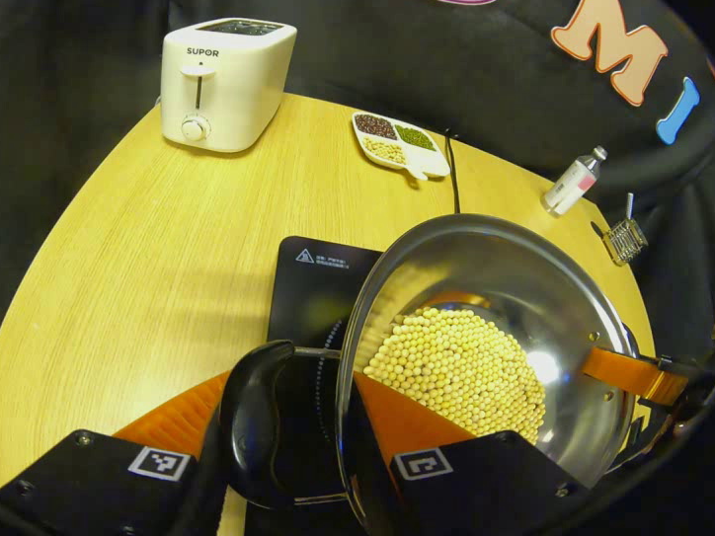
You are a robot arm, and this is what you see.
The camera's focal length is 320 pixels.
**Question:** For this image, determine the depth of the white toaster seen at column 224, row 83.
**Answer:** about 22.4 centimeters

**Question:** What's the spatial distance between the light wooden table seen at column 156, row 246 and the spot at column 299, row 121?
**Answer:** about 28.7 centimeters

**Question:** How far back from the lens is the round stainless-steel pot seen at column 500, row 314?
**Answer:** about 22.6 centimeters

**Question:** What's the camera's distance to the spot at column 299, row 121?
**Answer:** about 39.1 centimeters

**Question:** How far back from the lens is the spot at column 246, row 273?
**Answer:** about 24.2 centimeters

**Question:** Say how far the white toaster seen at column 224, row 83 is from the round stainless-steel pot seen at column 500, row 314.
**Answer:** about 32.6 centimeters

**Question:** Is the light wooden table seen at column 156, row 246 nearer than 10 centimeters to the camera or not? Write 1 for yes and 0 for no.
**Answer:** 0

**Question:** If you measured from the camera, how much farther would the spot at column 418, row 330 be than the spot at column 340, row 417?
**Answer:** about 9.4 centimeters

